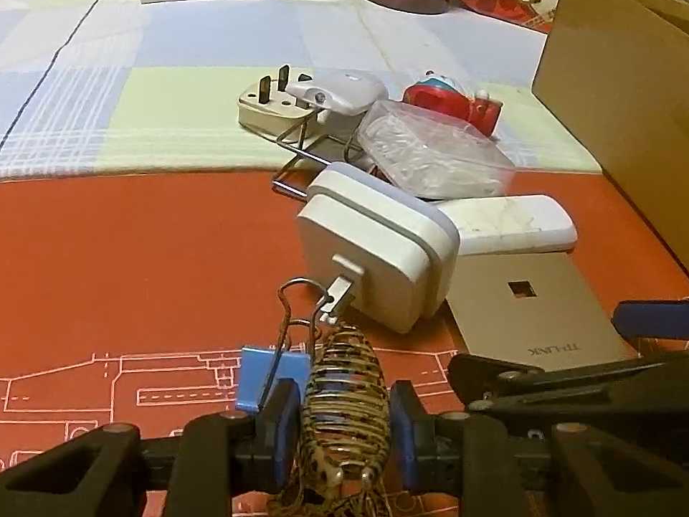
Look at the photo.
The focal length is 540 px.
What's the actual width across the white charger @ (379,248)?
6.3 cm
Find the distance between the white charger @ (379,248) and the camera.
19.3 cm
